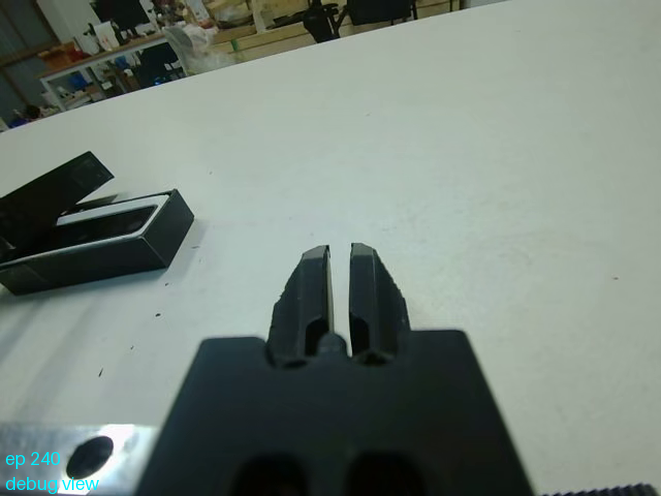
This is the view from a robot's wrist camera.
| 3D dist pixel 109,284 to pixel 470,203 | 20.2 cm |
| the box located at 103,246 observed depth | 15.7 cm |
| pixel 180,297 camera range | 15.3 cm |
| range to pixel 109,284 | 17.3 cm |
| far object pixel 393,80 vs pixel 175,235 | pixel 393,80 |
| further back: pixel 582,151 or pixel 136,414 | pixel 582,151 |
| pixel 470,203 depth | 15.7 cm |
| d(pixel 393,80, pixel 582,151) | 22.3 cm |
